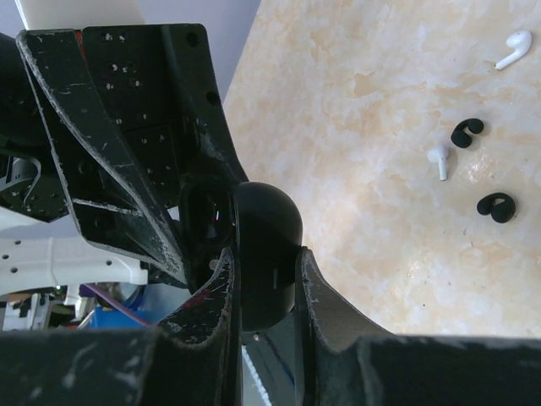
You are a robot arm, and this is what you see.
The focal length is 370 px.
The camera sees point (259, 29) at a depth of 62.6 cm.
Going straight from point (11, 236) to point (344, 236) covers 41.5 cm.
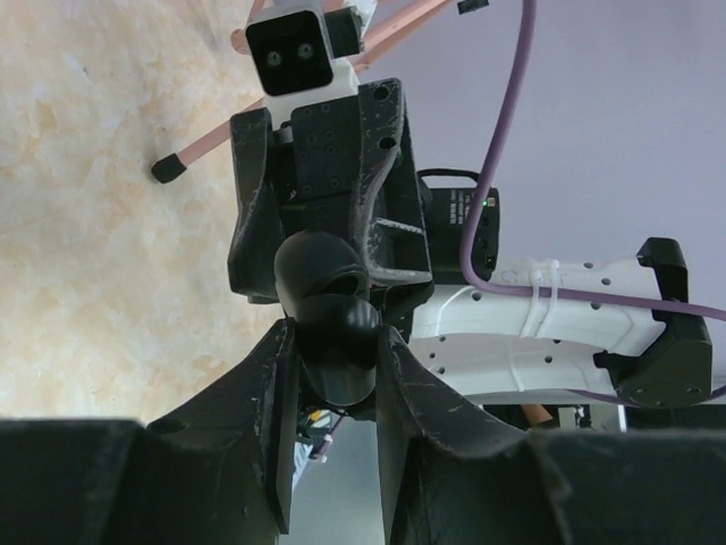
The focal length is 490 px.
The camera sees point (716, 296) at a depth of 74.4 cm.
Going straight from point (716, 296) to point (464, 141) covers 43.5 cm.
